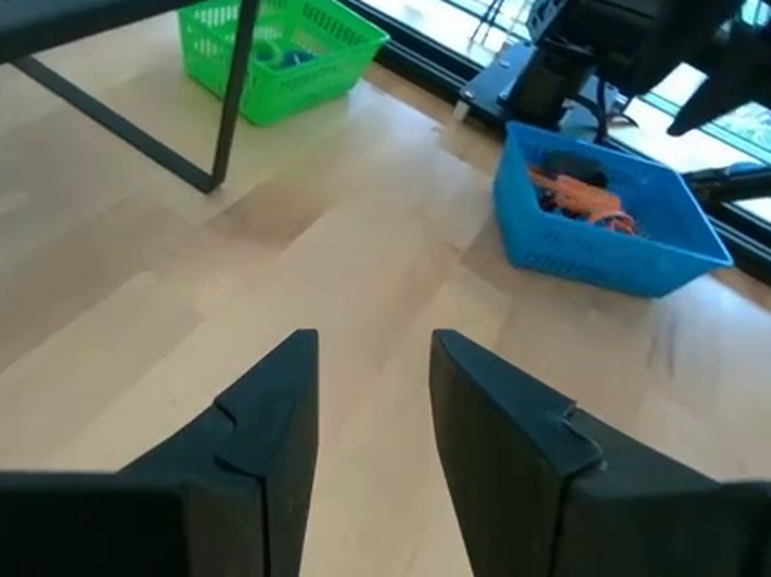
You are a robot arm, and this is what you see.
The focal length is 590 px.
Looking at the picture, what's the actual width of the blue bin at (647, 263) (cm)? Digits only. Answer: 16.3
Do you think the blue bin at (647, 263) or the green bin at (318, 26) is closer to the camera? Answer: blue bin
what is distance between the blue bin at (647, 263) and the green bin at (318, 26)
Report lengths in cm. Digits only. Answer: 34.6
